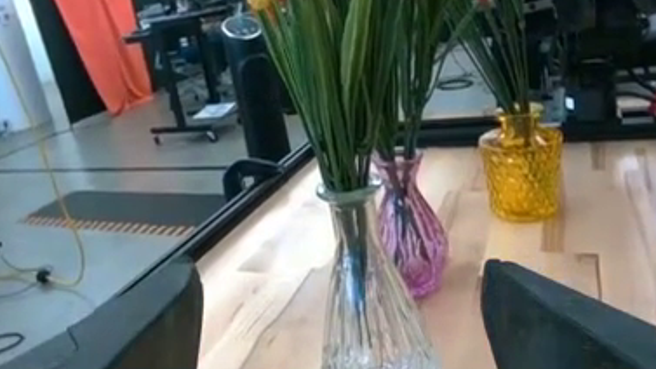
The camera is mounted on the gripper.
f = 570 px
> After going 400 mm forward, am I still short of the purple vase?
No
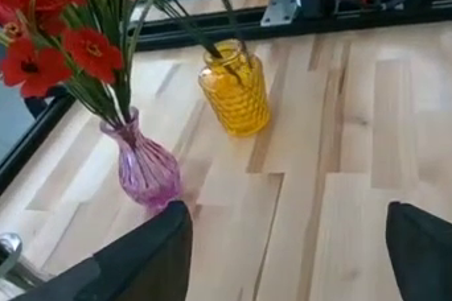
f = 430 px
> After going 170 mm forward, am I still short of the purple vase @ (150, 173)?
Yes
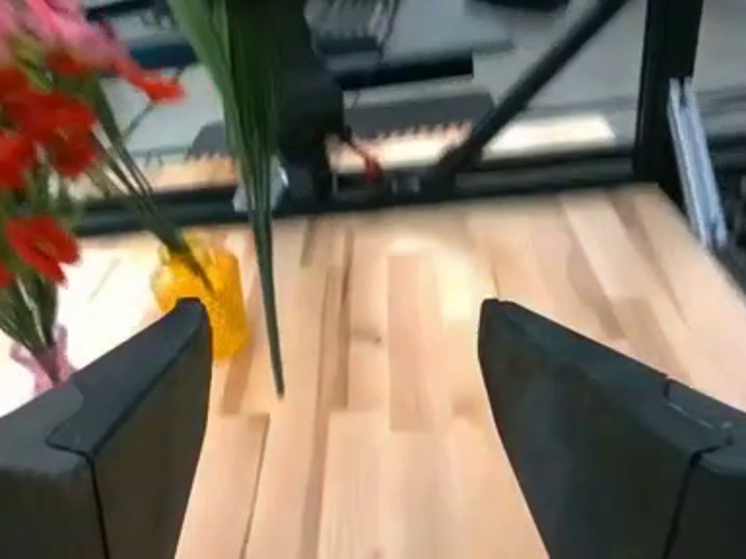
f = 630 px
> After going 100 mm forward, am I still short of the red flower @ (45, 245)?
Yes
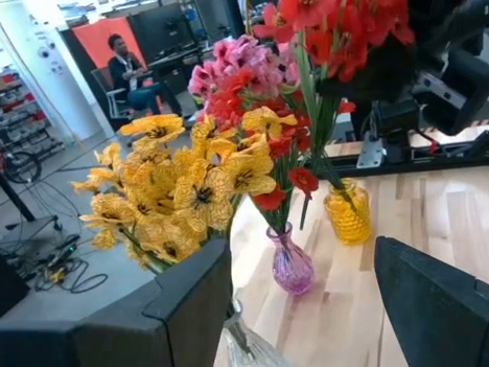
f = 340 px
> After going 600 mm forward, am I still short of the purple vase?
No
